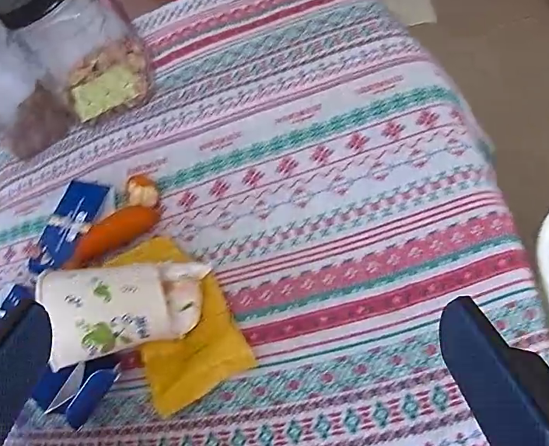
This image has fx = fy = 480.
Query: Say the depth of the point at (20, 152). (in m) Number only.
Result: 0.472
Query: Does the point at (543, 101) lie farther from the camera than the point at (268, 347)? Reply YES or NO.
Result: YES
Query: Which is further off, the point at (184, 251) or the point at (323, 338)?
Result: point at (184, 251)
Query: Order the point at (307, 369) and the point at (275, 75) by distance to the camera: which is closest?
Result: point at (307, 369)
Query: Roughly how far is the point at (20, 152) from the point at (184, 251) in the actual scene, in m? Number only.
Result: 0.257
